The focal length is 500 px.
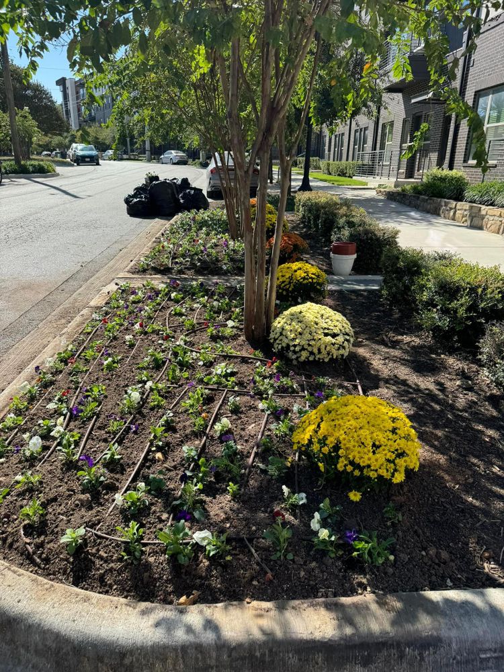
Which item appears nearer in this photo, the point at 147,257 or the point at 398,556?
the point at 398,556

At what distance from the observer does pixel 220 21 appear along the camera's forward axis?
2.13m

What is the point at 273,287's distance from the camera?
13.7ft

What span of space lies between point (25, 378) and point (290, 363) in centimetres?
204

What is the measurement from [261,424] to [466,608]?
1486 millimetres

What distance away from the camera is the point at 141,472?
267 centimetres

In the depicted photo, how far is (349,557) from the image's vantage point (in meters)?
2.12

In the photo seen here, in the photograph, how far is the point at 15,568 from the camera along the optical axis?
208 centimetres

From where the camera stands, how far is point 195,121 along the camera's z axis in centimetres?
929

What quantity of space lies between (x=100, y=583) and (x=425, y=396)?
2449mm

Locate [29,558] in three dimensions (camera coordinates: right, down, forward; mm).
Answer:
(-971, 968, 2166)

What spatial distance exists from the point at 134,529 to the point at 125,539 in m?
0.08

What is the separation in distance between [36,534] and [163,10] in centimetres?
237

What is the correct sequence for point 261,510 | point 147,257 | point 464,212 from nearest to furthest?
point 261,510 < point 147,257 < point 464,212

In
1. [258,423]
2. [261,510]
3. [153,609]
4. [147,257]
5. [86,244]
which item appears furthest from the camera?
[86,244]

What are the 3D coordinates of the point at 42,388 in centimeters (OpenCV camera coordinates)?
(-152, 38, 361)

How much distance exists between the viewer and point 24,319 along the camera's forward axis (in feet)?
17.4

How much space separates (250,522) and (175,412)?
108cm

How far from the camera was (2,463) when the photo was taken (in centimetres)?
278

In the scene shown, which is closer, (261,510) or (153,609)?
(153,609)

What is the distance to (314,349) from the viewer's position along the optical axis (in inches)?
147

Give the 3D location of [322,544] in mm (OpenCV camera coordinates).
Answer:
(303, 892, 2125)

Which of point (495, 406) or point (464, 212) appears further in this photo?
point (464, 212)
